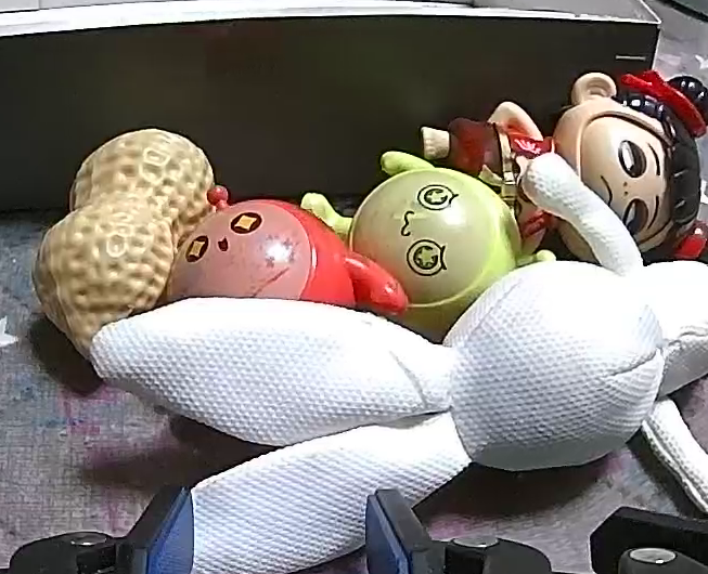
* **grey open cardboard box (x, y):** (243, 113)
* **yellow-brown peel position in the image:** Not in view.
* **camera range to pixel (659, 563):** 10 centimeters.
* **far object pixel (520, 67) vs pixel (292, 270):** Pixel (520, 67).
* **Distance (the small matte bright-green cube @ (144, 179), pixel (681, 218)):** Not found.
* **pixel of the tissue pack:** Not found.
* **tan peanut toy pixel:** (123, 243)
